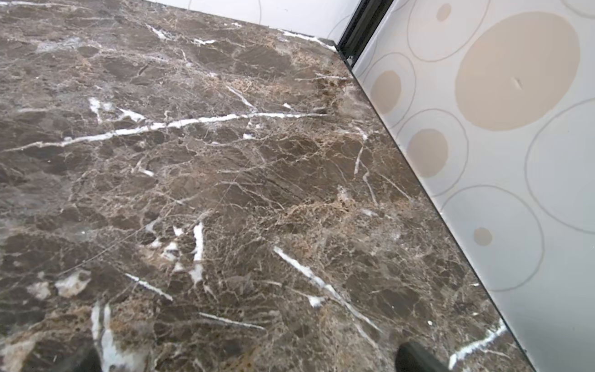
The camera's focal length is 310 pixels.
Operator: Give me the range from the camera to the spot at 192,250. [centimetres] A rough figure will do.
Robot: 19 centimetres or so.
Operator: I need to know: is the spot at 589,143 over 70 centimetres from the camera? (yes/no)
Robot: No.
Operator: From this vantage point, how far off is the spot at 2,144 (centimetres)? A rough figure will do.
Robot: Estimated at 17 centimetres.
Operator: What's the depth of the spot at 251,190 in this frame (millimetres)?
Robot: Close to 235 millimetres.
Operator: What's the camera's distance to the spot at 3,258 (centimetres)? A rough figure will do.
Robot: 14 centimetres from the camera.
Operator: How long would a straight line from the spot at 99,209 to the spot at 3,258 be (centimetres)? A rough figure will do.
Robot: 5 centimetres
